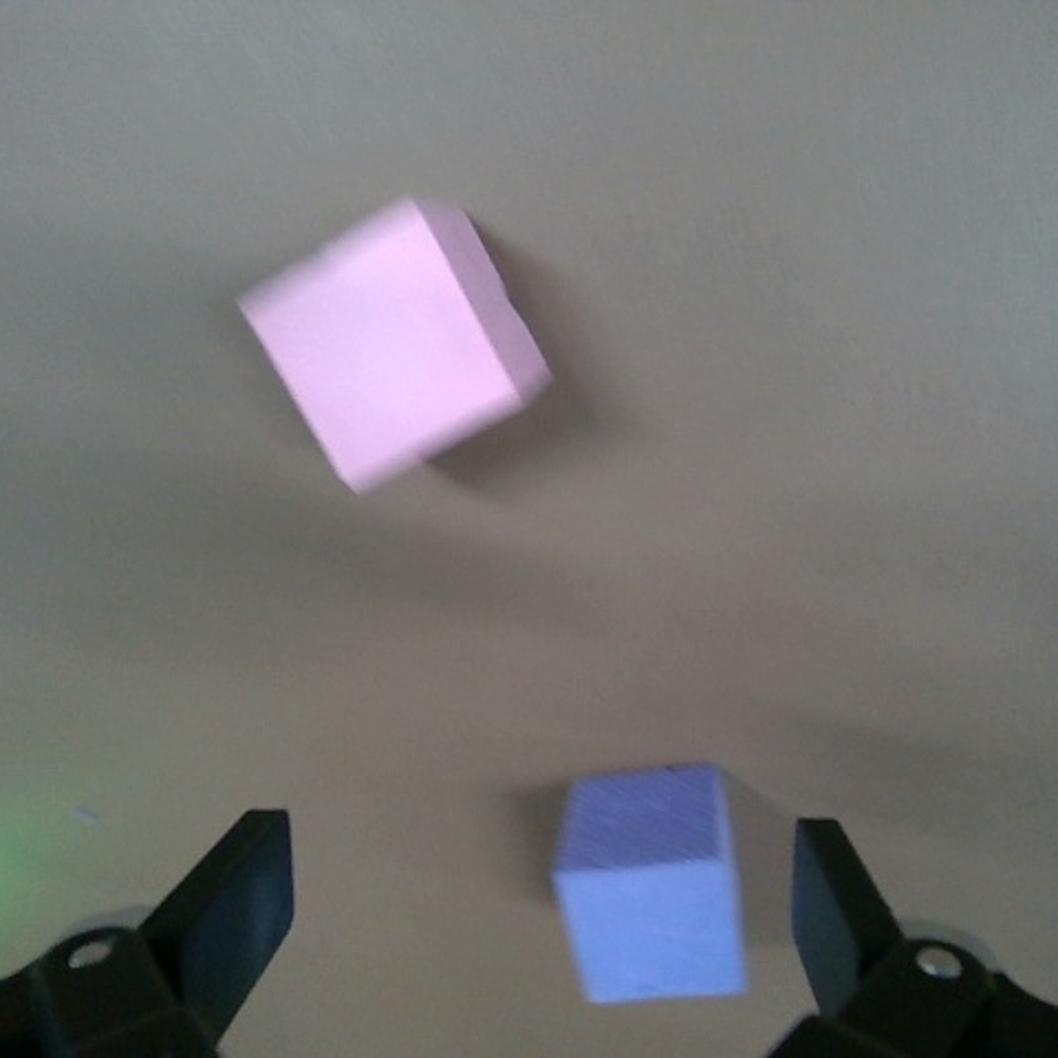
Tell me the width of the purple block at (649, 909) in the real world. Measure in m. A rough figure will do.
0.06 metres

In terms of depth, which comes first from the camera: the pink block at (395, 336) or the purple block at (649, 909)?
The pink block

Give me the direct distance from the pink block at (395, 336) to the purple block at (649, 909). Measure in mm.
205 millimetres

